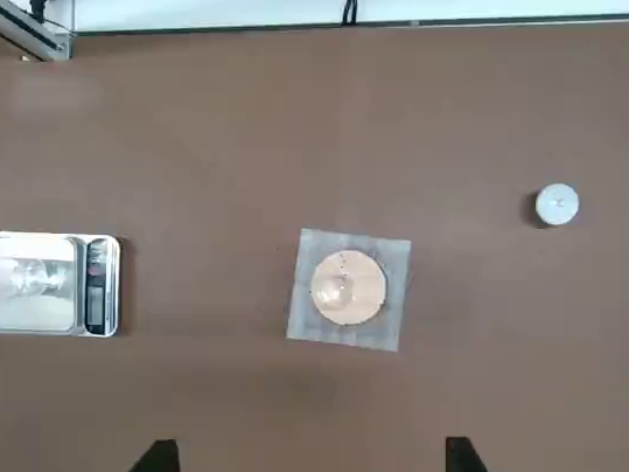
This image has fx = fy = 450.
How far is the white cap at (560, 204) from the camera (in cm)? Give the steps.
Real size ≈ 5.3 cm
Opposite edges: (536, 204), (579, 204)
Apparent size = 579 − 536 = 43 px
Depth = focal length × real size ÷ apparent size = 450 × 5.3 ÷ 43 = 55.5 cm
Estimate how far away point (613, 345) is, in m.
0.600
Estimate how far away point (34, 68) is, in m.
0.681
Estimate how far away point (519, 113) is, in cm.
60.8
